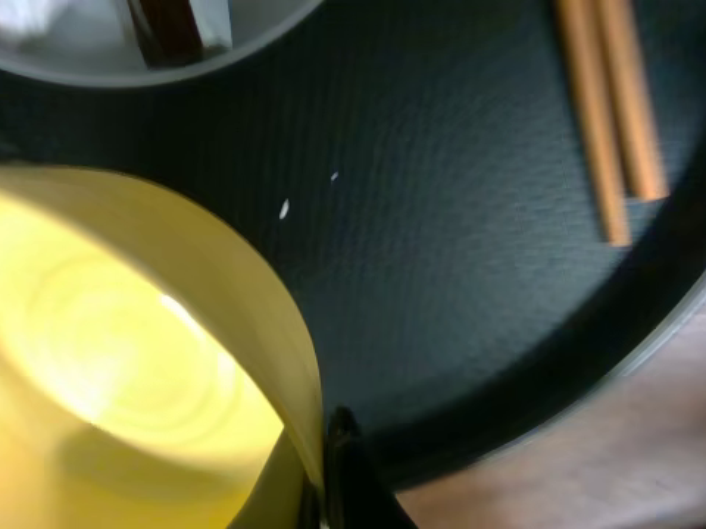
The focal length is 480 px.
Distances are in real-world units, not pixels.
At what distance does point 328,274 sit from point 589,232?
4.16 inches

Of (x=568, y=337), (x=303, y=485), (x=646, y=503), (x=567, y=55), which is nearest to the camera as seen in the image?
(x=303, y=485)

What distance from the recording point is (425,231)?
18.7 centimetres

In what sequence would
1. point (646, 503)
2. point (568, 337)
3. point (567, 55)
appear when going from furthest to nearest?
1. point (646, 503)
2. point (568, 337)
3. point (567, 55)

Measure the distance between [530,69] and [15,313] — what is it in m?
0.183

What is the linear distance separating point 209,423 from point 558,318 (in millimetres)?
148

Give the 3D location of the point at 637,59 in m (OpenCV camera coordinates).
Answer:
(0.104, -0.075, 0.178)

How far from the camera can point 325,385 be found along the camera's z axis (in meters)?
0.199

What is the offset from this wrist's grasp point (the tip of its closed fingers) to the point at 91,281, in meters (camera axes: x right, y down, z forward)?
(-0.062, -0.030, 0.025)

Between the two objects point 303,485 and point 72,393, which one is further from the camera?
point 72,393

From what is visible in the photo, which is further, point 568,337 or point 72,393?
point 568,337

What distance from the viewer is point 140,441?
13.1 centimetres

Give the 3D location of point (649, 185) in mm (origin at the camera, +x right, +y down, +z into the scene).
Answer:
(114, -30, 189)

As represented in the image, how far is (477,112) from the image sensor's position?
0.177 m

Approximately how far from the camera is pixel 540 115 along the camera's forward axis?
0.181 metres

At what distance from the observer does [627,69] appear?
17.6 centimetres

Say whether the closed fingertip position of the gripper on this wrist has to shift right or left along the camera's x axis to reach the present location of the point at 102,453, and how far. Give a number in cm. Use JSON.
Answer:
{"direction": "left", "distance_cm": 6.5}

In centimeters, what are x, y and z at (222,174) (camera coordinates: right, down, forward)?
(-4.7, -3.3, 17.1)

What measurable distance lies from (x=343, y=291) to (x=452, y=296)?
44 mm

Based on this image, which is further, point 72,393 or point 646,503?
point 646,503

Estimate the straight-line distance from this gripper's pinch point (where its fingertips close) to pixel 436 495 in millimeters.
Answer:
156

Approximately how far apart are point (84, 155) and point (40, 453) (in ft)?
0.322

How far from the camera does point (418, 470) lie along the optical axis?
19.9 cm

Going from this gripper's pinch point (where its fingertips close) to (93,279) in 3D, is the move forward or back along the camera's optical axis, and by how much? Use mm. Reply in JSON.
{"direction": "forward", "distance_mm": 25}

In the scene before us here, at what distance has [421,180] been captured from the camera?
0.595 feet

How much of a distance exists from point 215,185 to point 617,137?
151 millimetres

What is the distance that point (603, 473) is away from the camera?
0.234 m
